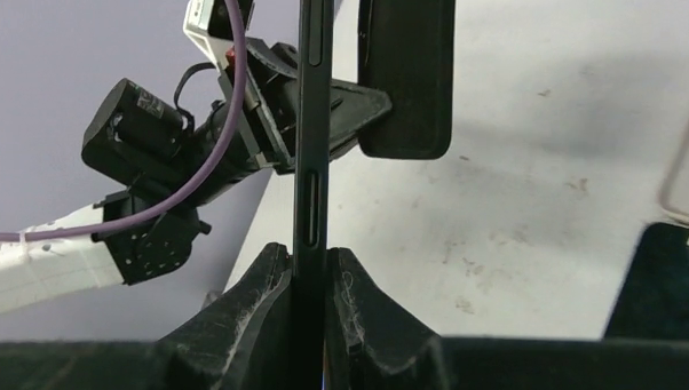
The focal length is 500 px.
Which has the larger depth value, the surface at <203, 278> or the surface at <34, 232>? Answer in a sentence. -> The surface at <203, 278> is further away.
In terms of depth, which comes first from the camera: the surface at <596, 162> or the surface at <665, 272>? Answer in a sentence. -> The surface at <665, 272> is in front.
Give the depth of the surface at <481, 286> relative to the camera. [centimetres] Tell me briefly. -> Somewhere near 42.3 cm.
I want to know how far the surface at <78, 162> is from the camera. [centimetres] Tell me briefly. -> Around 70.8 cm.
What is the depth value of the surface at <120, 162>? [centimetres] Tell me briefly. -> 37.0 cm, roughly.
